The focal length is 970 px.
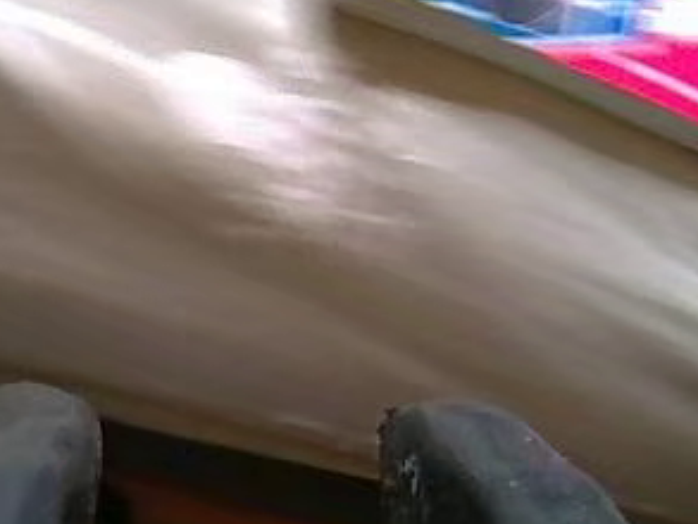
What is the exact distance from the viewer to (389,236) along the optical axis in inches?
10.76

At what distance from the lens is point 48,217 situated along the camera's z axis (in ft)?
0.826

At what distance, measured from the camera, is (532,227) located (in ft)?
0.916

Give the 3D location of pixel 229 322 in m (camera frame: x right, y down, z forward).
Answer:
(-0.035, 0.018, 0.276)

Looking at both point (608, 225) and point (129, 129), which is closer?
point (129, 129)

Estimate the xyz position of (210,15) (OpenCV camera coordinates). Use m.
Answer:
(-0.035, -0.060, 0.240)

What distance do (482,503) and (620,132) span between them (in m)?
0.218

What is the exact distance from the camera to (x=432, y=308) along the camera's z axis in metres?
0.285

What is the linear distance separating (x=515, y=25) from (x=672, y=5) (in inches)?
1.83

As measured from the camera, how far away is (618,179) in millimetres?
280

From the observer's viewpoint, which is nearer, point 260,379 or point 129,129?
point 129,129

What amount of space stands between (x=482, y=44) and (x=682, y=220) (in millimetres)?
80

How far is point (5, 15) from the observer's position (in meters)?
0.227

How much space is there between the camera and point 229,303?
272 millimetres

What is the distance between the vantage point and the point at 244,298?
0.272 metres

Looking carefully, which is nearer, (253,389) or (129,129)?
(129,129)

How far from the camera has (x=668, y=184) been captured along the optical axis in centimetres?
28.5

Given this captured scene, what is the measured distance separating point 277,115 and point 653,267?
4.66 inches

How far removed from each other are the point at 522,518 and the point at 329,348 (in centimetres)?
21.2

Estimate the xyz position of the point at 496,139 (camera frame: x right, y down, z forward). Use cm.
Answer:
(3.7, -3.1, 26.7)

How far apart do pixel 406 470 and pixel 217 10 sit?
0.565 feet
